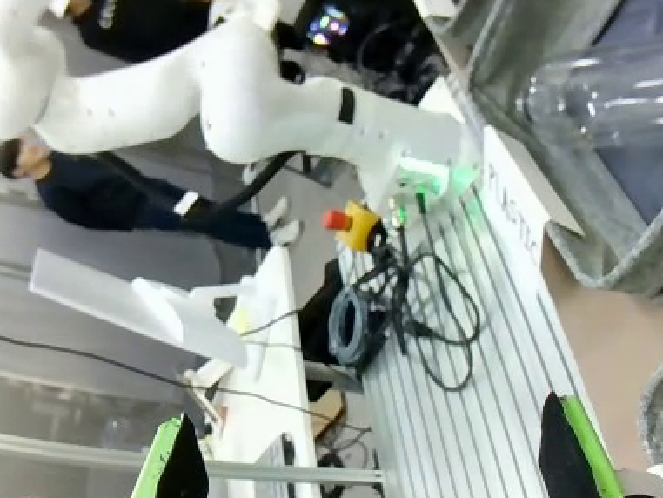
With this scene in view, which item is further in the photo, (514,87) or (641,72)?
(514,87)

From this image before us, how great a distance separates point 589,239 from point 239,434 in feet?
3.082

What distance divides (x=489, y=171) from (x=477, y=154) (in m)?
0.386

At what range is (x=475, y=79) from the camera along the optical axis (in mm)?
583

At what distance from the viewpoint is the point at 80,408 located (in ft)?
11.127

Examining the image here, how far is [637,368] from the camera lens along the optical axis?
0.442 meters

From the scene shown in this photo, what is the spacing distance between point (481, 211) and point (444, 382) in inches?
9.82

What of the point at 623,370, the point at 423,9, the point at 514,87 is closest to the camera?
the point at 623,370

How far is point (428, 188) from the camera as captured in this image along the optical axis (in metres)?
0.966

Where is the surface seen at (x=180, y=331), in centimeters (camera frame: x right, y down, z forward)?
(-24.7, 13.3, 101.0)

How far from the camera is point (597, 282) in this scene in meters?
0.396

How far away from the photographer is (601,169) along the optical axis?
1.688 ft

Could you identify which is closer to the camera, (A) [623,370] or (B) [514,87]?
(A) [623,370]

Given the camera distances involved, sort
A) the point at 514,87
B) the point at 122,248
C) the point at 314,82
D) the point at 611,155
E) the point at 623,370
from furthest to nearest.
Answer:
1. the point at 122,248
2. the point at 314,82
3. the point at 514,87
4. the point at 611,155
5. the point at 623,370

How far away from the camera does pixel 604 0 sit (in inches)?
20.71

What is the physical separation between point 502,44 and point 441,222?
0.435 meters

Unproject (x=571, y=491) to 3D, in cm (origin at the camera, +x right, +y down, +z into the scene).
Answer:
(4.9, 4.9, 11.7)

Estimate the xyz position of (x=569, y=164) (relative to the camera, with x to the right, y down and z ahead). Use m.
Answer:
(0.212, -0.077, 0.538)

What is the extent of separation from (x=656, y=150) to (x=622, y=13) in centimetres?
14.9

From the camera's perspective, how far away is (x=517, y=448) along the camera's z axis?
727 mm

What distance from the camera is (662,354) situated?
0.424 metres

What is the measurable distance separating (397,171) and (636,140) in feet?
1.664

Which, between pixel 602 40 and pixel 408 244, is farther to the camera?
pixel 408 244
